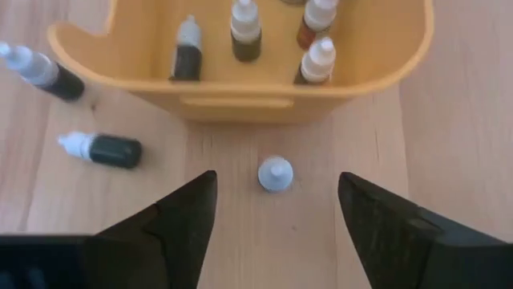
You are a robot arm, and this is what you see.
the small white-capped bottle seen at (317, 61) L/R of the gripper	right
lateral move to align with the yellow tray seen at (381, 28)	right by 49 mm
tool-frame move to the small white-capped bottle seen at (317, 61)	right by 21 mm / up by 49 mm / forward by 45 mm
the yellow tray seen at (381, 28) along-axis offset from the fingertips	38 mm
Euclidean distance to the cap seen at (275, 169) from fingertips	20 mm
